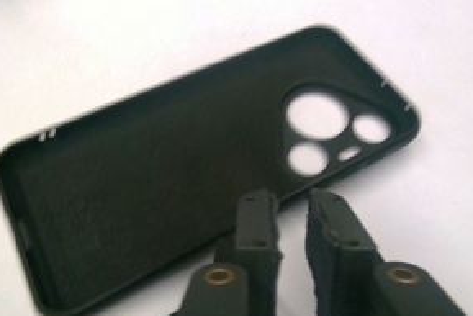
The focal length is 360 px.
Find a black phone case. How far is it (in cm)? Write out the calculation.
Position in the image: (125, 182)
Endpoints: (18, 243), (365, 63)
Size in pixels = √((365 - 18)² + (243 - 63)²) = 391 px
True size ≈ 17.2 cm
Depth = focal length × true size / size in pixels = 360 × 17.2 / 391 = 15.8 cm
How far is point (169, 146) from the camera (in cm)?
15.3
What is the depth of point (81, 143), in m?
0.152
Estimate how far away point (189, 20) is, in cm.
19.2
